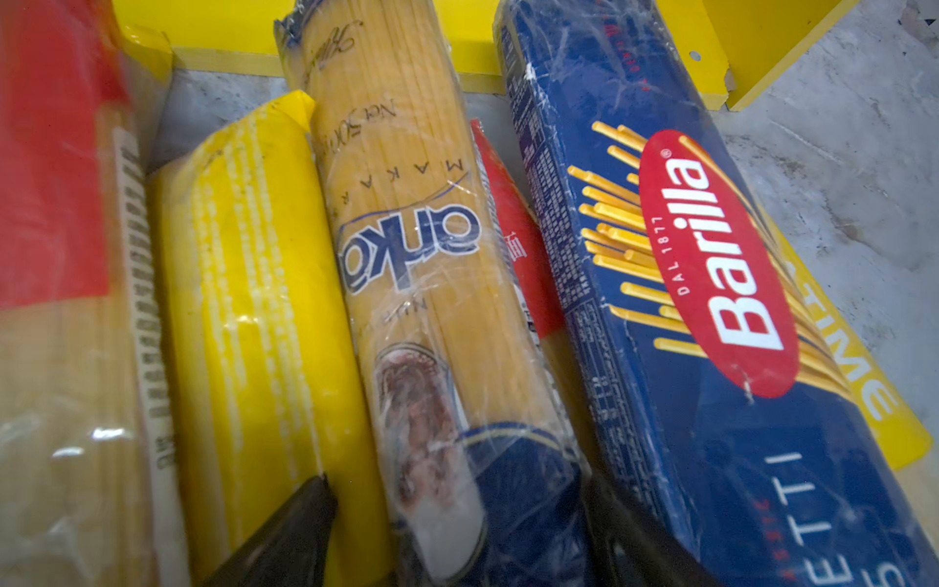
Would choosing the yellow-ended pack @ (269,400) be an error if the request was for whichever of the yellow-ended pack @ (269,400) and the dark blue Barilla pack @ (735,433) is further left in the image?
no
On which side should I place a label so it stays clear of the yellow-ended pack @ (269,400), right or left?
right
